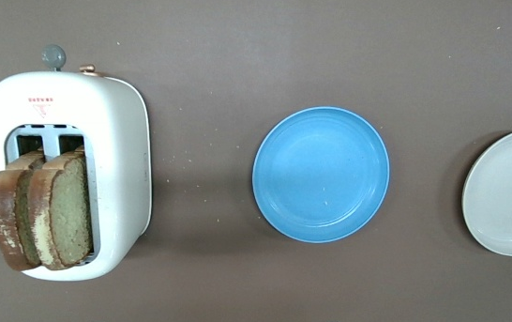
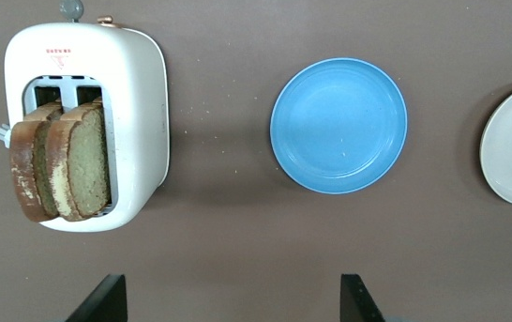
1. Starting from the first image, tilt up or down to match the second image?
down
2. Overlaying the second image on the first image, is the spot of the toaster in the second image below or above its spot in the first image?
above
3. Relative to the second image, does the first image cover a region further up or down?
up
